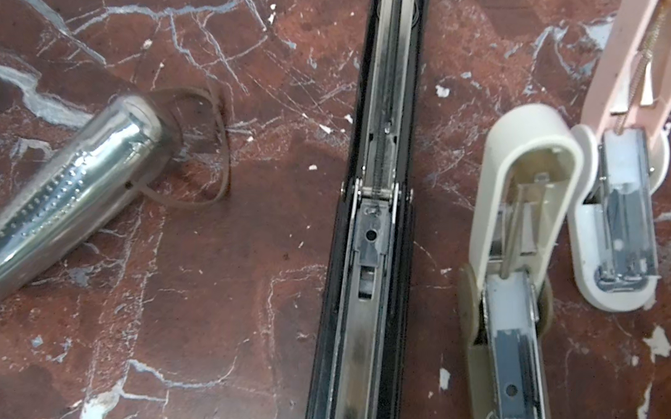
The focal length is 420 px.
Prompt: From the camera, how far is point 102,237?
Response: approximately 19 centimetres

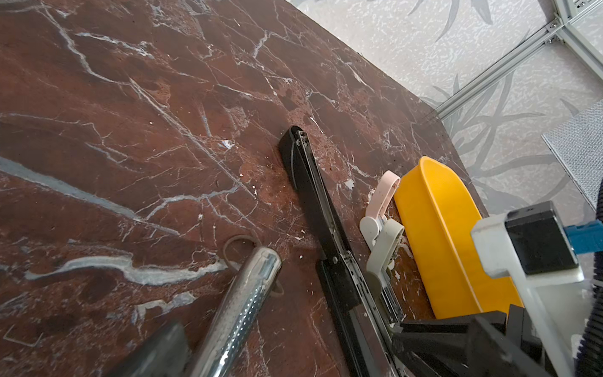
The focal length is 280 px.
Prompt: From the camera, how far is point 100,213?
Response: approximately 19 centimetres

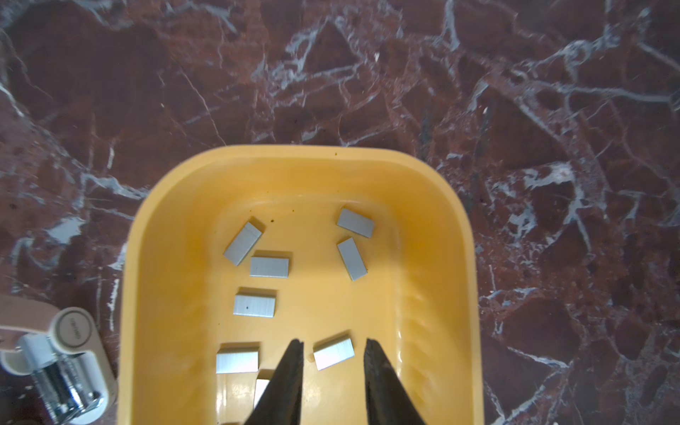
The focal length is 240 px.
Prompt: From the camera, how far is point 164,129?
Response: approximately 17 centimetres

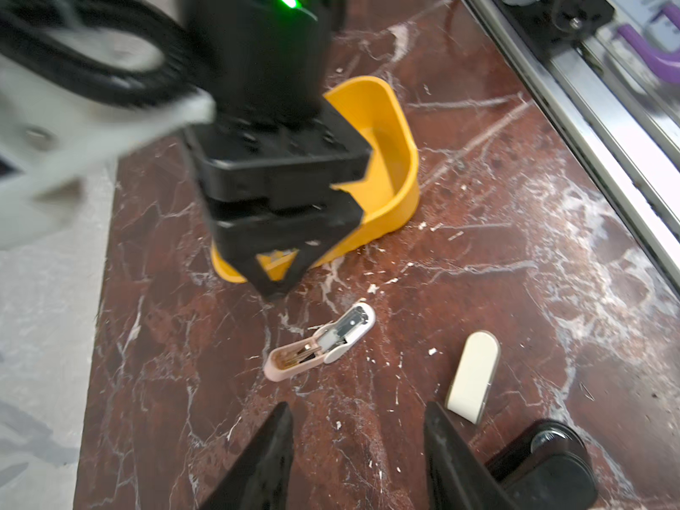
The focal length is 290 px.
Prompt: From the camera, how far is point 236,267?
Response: approximately 12 centimetres

